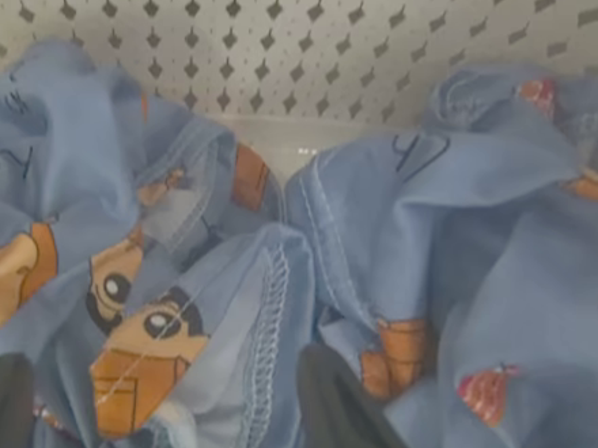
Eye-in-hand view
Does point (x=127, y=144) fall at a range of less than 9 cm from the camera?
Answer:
No.
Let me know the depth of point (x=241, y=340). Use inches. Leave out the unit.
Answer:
6.1
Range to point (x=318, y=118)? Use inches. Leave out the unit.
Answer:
9.6
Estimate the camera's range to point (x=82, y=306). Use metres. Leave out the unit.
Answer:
0.153
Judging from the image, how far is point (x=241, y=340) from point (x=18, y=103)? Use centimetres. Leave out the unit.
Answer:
8.2
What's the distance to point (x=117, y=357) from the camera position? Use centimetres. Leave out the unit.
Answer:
14.7
